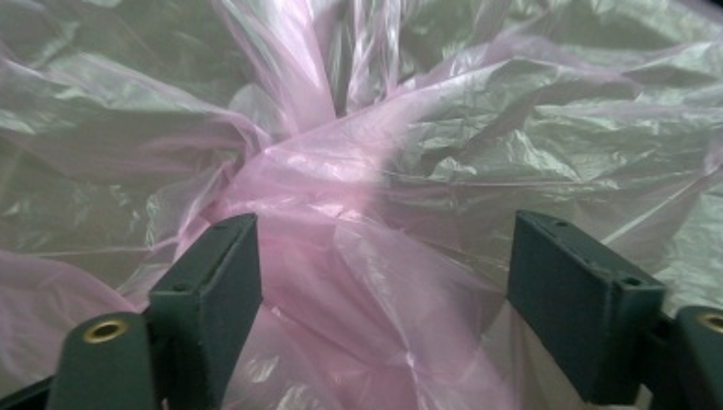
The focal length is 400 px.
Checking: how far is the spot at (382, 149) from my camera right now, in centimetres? 15.1
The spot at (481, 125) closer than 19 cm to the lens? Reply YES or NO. YES
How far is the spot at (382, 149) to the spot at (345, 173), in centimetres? 1.7
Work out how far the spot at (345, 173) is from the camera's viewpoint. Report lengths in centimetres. 15.2
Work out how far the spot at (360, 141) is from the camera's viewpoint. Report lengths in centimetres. 15.6
